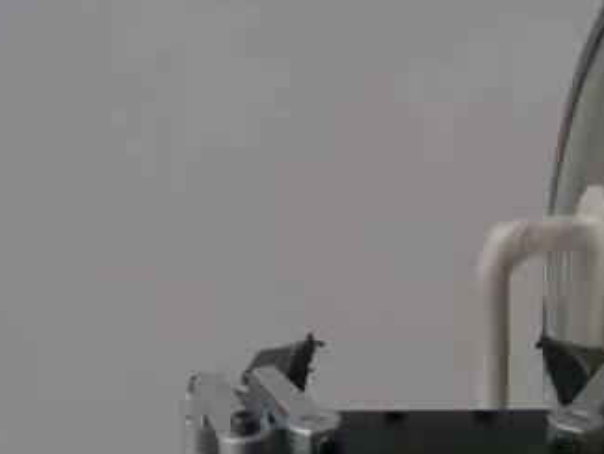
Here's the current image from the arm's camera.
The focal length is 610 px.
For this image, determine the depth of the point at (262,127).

About 0.563 metres

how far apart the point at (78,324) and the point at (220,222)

About 0.147 metres

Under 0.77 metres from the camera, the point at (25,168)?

Yes

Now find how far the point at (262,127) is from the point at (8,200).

About 0.232 metres

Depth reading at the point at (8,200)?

About 0.582 metres

